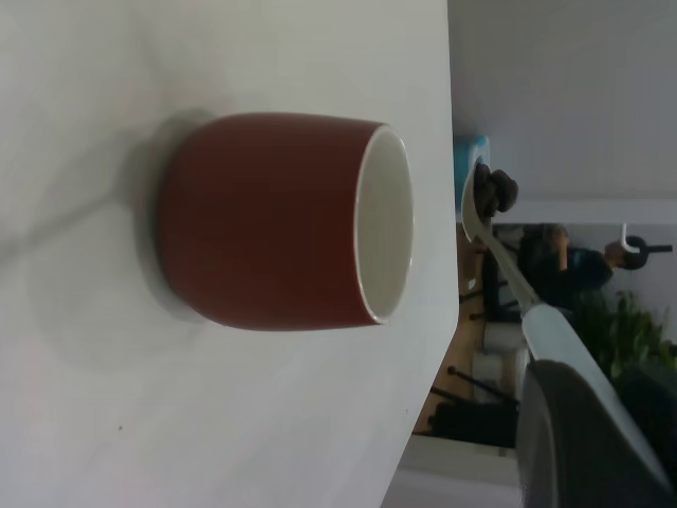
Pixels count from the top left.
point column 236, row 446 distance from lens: 33.0 centimetres
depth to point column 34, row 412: 21.2 centimetres
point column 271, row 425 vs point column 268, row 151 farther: Point column 271, row 425
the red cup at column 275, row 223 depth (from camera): 23.0 centimetres
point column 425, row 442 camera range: 246.4 centimetres
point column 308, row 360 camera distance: 40.6 centimetres
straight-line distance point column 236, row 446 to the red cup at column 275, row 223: 14.9 centimetres
